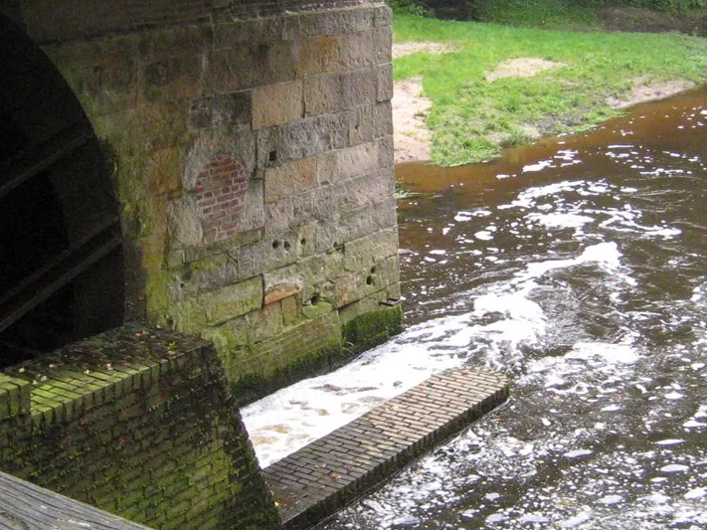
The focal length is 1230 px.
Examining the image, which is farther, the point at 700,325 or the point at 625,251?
the point at 625,251

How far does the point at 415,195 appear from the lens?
15.2 meters

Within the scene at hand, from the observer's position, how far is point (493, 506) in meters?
7.55

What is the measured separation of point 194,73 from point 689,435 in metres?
4.20

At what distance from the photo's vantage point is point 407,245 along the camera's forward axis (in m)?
13.1

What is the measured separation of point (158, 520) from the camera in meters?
6.50

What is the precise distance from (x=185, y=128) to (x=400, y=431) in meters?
2.43

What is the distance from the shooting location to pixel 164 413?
259 inches

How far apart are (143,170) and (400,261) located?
4948 mm

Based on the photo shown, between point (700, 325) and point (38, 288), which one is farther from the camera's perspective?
point (700, 325)

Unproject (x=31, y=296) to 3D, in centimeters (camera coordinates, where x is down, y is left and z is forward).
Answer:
(19, 192, 753)

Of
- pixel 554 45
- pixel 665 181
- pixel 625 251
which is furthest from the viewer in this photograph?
pixel 554 45

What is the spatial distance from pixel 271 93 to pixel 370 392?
232cm

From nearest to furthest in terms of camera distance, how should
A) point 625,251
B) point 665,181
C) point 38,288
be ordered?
point 38,288 → point 625,251 → point 665,181

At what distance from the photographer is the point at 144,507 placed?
645 centimetres

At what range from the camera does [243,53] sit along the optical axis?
8291mm

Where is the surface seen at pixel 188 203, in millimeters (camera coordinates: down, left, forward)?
(-402, 1063, 8067)

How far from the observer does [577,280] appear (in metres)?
12.0

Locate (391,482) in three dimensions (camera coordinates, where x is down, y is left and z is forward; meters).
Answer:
(1.37, -0.24, 7.82)

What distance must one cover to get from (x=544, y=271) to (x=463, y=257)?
96 cm

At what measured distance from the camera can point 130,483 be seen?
21.1 feet

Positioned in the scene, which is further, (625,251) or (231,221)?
(625,251)

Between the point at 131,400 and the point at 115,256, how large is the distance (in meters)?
1.46
